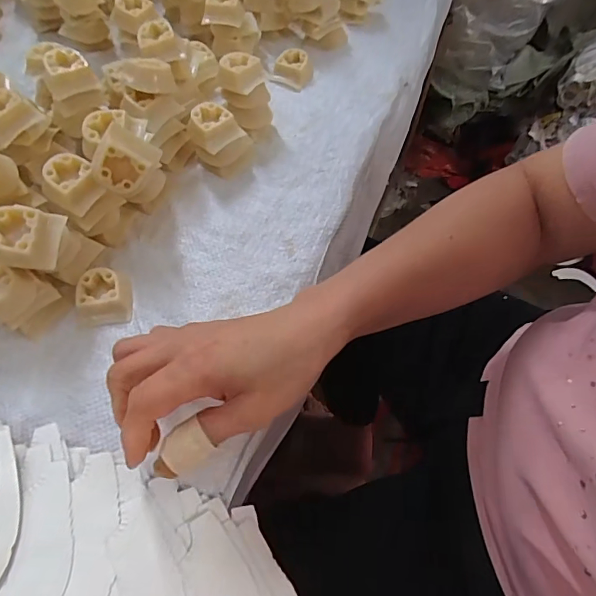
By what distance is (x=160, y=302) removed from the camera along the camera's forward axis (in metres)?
0.339

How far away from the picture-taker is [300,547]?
1.666ft

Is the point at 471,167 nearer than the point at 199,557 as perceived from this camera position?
No

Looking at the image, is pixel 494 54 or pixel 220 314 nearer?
pixel 220 314

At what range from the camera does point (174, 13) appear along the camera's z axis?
50.9 centimetres

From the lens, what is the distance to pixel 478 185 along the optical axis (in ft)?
1.014

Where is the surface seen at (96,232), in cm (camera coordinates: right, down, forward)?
(-15.9, -5.2, 35.3)

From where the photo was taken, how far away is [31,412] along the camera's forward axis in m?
0.296

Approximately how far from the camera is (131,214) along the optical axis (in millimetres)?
378

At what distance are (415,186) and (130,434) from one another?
1.291 m

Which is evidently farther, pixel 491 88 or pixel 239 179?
pixel 491 88

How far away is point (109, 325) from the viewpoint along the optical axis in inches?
12.87

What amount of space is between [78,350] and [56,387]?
29 millimetres

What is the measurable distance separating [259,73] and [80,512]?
355mm

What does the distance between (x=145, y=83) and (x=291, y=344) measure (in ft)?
0.831

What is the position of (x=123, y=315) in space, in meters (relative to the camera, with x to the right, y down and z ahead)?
(-0.129, 0.013, 0.330)

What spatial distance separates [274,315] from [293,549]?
1.215 feet

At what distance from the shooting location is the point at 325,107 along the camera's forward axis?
1.494 ft

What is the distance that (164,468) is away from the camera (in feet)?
0.737

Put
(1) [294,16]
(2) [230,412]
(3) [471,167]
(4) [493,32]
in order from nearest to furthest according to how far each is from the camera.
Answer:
(2) [230,412] → (1) [294,16] → (4) [493,32] → (3) [471,167]

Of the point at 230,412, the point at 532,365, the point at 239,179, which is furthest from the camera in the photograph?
the point at 239,179

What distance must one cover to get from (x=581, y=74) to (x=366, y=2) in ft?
2.893

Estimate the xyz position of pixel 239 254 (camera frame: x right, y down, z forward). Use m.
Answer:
(-0.047, -0.035, 0.360)
